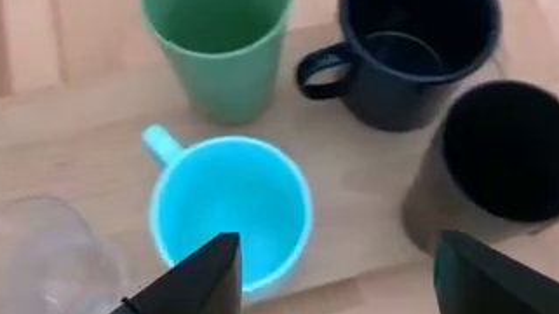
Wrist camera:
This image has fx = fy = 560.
> if the hand moves 5 in straight ahead, does it still fall short of the dark mug at (417, 0)
Return a boolean.
True
> Please check if the fingers are aligned to the dark mug at (417, 0) within 2 in. Return a boolean.
False
> Would the gripper still be short of the black cup at (507, 170) after advancing 3.5 in in the direction it points? Return a boolean.
True
> The blue mug at (232, 184) closer than 4.5 in to the fingertips? Return a boolean.
False
> What lateral offset do the fingertips have to make up to be aligned with the black cup at (507, 170)?
4.9 in to the right.
